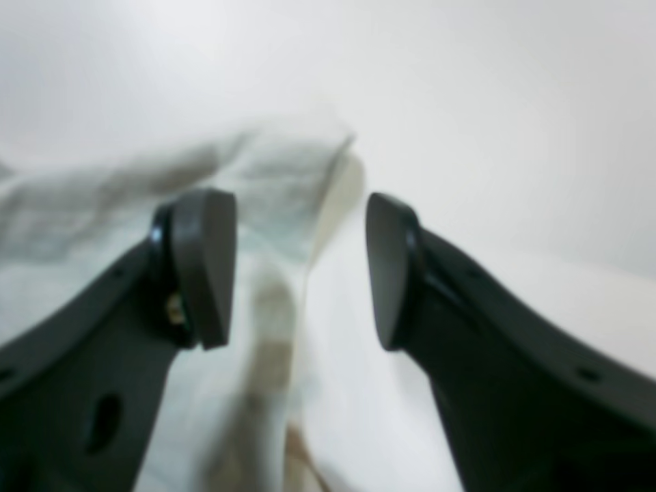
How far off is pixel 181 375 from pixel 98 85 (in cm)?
11.5

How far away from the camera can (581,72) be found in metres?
0.154

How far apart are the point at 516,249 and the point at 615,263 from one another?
44mm

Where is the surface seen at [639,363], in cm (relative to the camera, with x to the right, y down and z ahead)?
(13.5, 5.1, 17.2)

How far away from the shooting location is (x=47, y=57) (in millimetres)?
128

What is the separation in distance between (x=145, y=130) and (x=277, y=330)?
3.58 inches

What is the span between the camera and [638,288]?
169mm

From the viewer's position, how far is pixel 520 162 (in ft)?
0.511

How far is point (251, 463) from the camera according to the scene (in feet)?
0.496

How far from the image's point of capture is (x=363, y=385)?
158 millimetres

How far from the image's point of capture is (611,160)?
0.527ft

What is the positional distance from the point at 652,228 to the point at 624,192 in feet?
0.067

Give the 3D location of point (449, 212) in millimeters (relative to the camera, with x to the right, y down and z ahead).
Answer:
(48, -13, 154)

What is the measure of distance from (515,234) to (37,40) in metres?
0.197

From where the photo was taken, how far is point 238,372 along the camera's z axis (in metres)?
0.147

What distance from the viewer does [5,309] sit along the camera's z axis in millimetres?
122

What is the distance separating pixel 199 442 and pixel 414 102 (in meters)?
0.159

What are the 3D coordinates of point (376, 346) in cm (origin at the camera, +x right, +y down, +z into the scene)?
(2.0, 4.2, 15.8)
